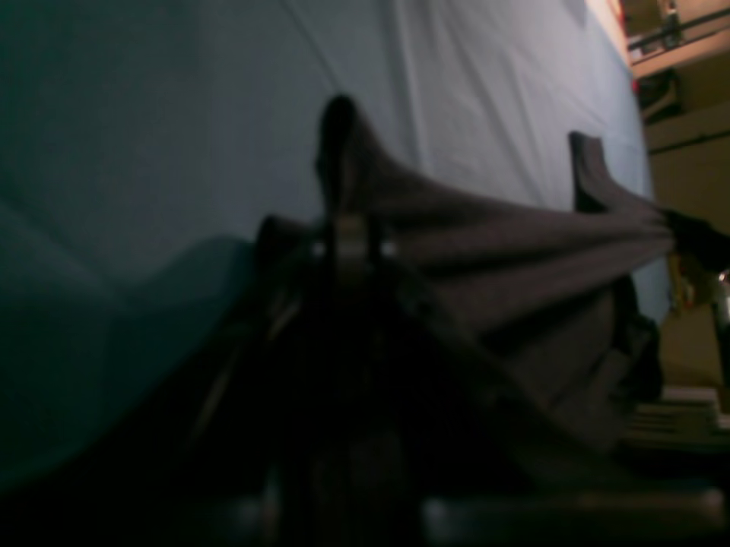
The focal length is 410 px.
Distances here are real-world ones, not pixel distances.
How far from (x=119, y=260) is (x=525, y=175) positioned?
1.165 ft

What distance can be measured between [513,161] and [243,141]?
27.7 centimetres

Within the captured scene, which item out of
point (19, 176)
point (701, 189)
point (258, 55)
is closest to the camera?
point (19, 176)

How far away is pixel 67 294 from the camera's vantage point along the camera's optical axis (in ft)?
0.346

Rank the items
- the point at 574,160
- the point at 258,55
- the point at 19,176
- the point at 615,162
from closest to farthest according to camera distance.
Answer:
the point at 19,176 → the point at 258,55 → the point at 574,160 → the point at 615,162

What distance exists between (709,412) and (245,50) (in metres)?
1.035

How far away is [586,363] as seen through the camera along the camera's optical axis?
0.398m

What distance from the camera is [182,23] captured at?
14.2 centimetres

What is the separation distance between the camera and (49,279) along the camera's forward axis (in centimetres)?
10.3

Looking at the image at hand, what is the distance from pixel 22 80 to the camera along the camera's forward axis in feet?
0.342

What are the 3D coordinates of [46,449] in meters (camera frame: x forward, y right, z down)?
(0.097, -0.079, 0.043)

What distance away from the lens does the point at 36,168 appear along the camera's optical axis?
10.4 cm

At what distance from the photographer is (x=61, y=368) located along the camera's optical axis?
102mm

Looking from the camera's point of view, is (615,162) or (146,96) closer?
(146,96)

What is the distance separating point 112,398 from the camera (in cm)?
11.0

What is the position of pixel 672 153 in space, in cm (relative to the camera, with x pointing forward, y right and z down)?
(184.8, 134.1, -52.7)

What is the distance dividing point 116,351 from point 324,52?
160 mm

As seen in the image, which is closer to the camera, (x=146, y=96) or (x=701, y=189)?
(x=146, y=96)

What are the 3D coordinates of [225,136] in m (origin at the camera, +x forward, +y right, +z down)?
(0.149, -0.051, -0.050)

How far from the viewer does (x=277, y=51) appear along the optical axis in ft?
0.571

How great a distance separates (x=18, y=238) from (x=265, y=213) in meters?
0.077

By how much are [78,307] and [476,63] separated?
32.9 cm

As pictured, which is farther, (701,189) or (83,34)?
(701,189)
